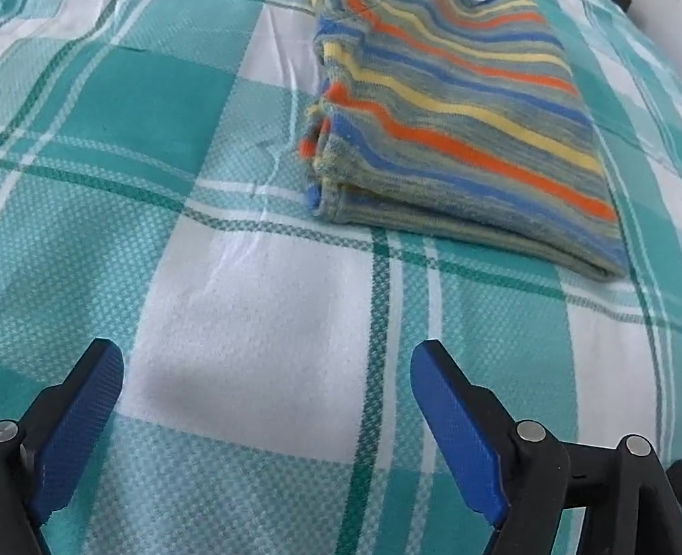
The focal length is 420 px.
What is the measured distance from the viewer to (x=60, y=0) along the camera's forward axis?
177 millimetres

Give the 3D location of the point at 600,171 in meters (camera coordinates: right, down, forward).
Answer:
(0.164, -0.058, 0.215)

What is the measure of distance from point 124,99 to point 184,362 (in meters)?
0.125

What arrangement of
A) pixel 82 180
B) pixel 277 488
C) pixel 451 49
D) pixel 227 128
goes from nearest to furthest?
1. pixel 277 488
2. pixel 82 180
3. pixel 227 128
4. pixel 451 49

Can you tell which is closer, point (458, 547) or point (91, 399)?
point (91, 399)

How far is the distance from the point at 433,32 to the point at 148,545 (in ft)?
0.966

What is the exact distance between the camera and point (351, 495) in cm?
12.3

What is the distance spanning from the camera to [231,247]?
149mm

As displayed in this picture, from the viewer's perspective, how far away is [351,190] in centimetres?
16.5

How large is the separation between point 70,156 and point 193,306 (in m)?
0.086

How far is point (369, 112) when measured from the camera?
0.565ft

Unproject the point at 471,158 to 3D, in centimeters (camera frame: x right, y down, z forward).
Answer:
(6.4, -5.4, 18.5)

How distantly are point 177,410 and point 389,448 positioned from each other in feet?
0.232

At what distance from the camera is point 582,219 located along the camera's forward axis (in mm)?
197

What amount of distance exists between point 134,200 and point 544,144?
8.31 inches

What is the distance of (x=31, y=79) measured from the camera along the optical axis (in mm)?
147

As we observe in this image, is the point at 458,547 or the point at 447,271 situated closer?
the point at 458,547

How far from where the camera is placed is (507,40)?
0.253 m

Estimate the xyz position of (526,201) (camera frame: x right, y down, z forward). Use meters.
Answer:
(0.090, -0.033, 0.184)

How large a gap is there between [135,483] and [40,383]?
0.148 feet

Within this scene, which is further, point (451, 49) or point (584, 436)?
point (451, 49)

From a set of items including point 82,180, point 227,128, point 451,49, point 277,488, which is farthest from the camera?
point 451,49

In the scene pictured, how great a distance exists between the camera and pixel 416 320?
0.158 metres
